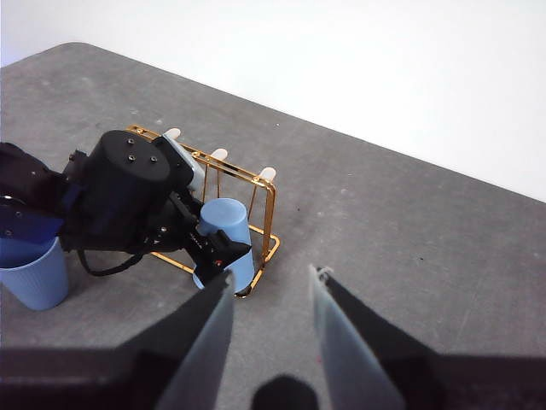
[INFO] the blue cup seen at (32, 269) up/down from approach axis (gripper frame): Down by 15.3 centimetres
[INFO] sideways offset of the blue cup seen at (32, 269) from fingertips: Left by 27.6 centimetres
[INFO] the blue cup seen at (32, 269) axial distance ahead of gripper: 26.2 centimetres
